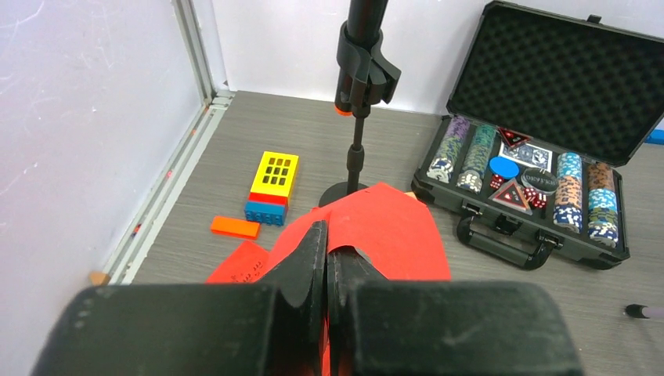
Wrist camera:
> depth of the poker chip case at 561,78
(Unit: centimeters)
Maybe 59.9 centimetres.
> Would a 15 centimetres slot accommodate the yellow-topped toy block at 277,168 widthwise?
yes
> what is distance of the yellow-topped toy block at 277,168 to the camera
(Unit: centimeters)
About 60.2 centimetres.
